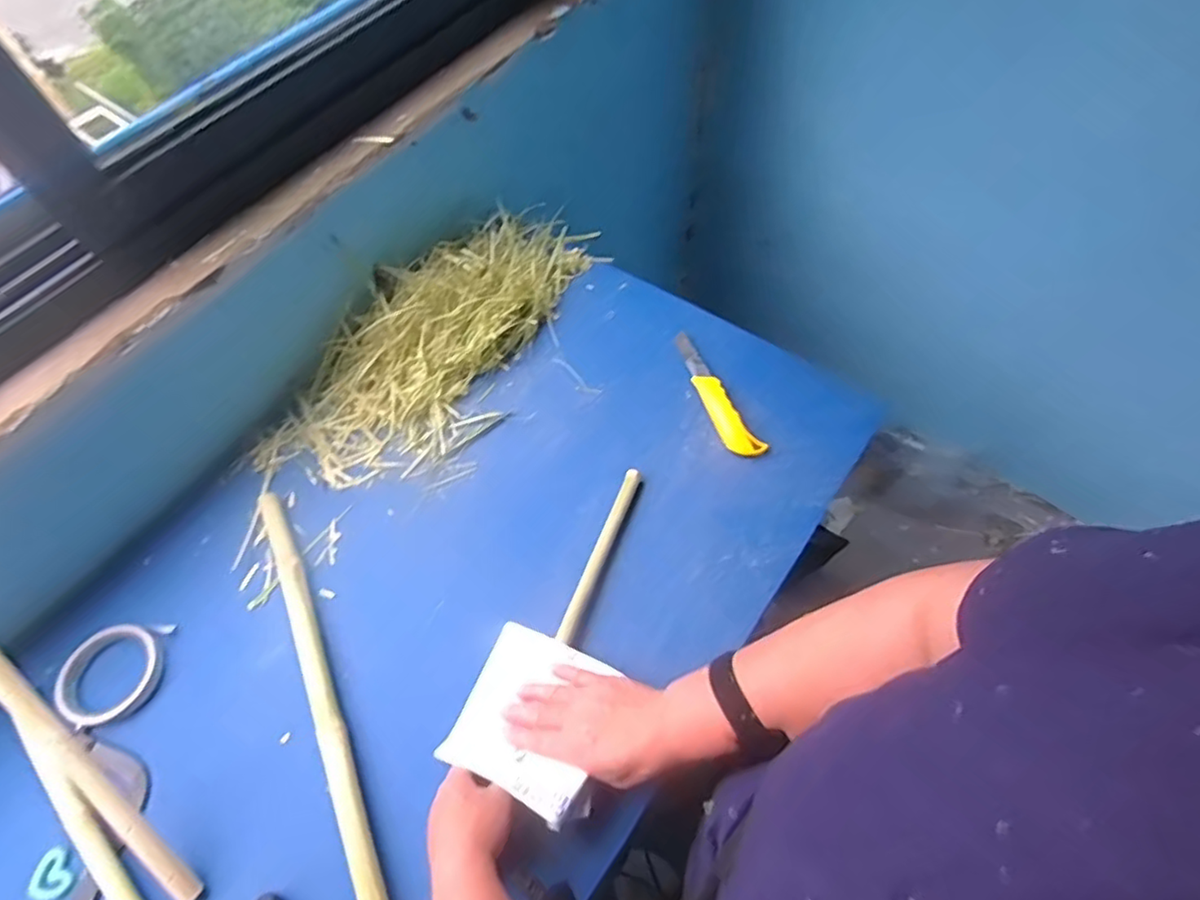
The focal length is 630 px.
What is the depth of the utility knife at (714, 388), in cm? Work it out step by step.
Edges: (675, 338), (762, 455)
Actual size parallel to the image plane ≈ 18.0 cm
Size in the image = √((762 − 675)² + (455 − 338)²) = 146 px
Depth = focal length × actual size / size in the image = 630 × 18.0 / 146 = 77.7 cm
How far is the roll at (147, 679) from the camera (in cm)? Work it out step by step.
Edges: (73, 728), (175, 626)
Actual size parallel to the image plane ≈ 14.3 cm
Size in the image = √((175 − 73)² + (728 − 626)²) = 144 px
Depth = focal length × actual size / size in the image = 630 × 14.3 / 144 = 62.6 cm
